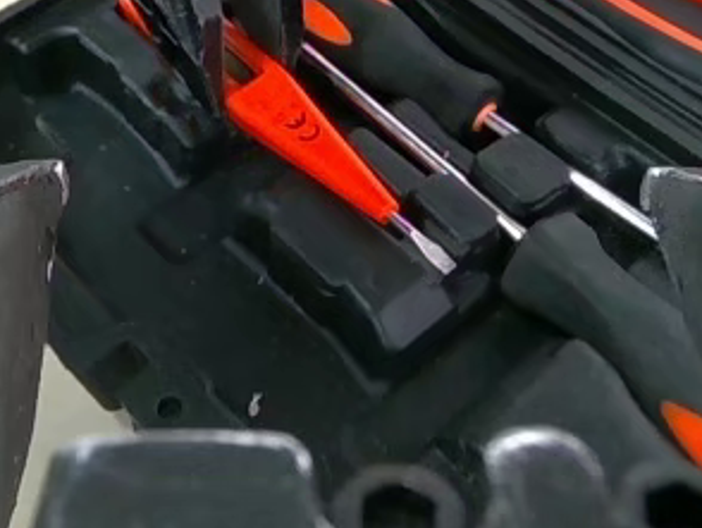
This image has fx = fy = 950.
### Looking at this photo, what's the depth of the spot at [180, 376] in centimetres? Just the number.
19.0

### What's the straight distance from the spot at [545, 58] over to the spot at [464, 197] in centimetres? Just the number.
4.9

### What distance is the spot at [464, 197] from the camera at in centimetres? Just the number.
22.4

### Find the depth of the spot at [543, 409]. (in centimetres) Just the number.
19.3

